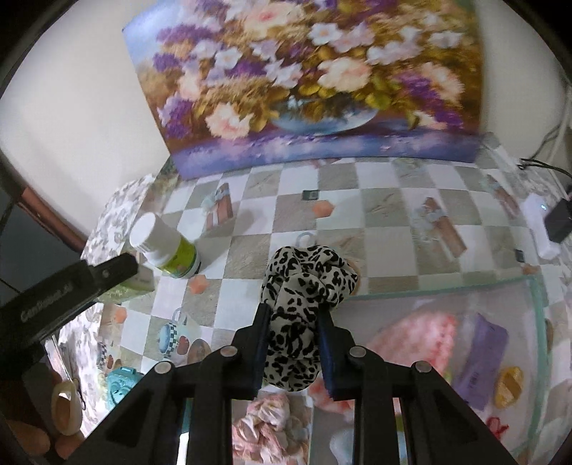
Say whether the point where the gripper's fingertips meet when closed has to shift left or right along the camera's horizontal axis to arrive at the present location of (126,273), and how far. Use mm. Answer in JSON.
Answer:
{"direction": "left", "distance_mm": 120}

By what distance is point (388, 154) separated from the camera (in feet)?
1.050

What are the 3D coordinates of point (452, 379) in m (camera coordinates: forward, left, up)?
(0.156, -0.173, -0.136)

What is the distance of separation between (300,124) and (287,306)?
307mm

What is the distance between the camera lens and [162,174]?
43.0cm

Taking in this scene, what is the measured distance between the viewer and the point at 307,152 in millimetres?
347

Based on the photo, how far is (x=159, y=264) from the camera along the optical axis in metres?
0.249

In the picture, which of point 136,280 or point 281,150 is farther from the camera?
point 281,150

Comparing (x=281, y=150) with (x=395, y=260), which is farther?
(x=281, y=150)

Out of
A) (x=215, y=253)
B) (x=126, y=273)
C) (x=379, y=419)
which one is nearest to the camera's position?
(x=379, y=419)

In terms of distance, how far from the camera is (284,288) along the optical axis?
0.117 metres

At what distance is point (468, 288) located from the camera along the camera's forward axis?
18.2 centimetres

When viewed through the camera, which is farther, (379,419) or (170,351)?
(170,351)

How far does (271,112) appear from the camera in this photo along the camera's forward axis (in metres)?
0.300

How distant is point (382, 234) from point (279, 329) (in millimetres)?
206

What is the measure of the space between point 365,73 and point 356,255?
0.872ft

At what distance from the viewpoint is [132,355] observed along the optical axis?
25.3 cm

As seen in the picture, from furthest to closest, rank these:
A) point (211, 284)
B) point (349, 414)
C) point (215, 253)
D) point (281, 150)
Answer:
point (281, 150) → point (215, 253) → point (211, 284) → point (349, 414)

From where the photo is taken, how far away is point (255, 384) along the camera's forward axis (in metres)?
0.067

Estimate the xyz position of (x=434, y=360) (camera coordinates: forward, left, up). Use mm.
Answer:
(145, -127, -95)

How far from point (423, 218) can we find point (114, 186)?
86.8 centimetres

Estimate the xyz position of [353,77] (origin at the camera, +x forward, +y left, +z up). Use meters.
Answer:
(0.235, -0.092, 0.254)

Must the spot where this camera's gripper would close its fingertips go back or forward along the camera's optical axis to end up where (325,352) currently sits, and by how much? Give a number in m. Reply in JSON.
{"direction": "back", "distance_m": 0.046}

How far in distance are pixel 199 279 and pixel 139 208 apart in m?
0.245

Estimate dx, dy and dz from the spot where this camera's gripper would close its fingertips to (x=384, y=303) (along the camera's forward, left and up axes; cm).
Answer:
(8.5, -10.0, -1.9)

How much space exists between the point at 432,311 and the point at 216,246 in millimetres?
299

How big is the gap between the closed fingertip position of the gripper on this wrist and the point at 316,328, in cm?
2.5
